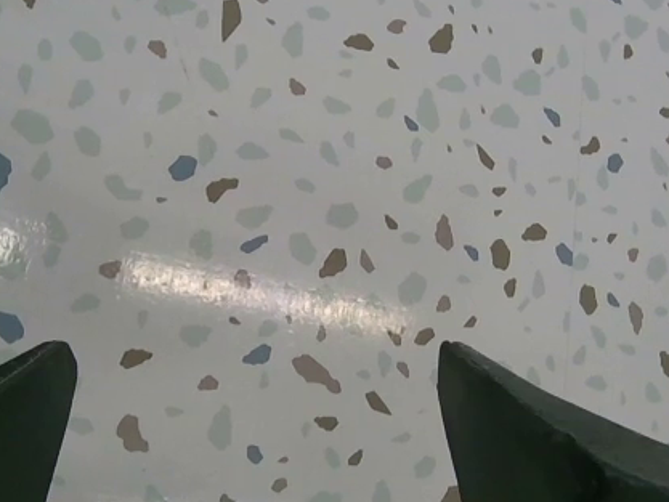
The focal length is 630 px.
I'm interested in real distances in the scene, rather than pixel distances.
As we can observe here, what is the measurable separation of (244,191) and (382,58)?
12.3 cm

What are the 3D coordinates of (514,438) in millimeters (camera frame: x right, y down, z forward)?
(29, 30, 103)

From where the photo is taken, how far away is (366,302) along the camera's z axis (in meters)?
0.348

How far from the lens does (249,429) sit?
0.311 m

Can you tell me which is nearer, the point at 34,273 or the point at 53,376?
the point at 53,376

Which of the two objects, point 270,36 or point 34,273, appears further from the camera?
point 270,36

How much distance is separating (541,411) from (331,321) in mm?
239

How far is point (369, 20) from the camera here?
1.239 feet

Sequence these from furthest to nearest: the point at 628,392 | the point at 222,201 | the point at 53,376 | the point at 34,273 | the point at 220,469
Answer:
the point at 628,392 → the point at 222,201 → the point at 220,469 → the point at 34,273 → the point at 53,376

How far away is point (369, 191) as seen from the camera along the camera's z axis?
1.180 ft

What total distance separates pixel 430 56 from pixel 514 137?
74 mm

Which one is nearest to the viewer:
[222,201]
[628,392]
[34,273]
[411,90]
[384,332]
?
[34,273]

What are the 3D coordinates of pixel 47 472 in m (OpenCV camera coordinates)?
(-0.060, 0.047, 0.127)

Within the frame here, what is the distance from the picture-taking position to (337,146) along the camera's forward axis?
0.356 metres

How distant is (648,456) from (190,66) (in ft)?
0.979

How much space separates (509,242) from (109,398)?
24.9cm

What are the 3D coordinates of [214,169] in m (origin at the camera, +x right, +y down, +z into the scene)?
(-0.063, -0.043, 0.325)

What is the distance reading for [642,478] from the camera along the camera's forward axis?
0.245 feet

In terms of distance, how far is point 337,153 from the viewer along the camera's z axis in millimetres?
355

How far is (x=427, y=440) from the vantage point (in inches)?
13.77

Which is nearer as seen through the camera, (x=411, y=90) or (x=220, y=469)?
(x=220, y=469)

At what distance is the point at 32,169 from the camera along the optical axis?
0.946 ft

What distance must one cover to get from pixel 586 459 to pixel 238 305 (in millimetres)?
250
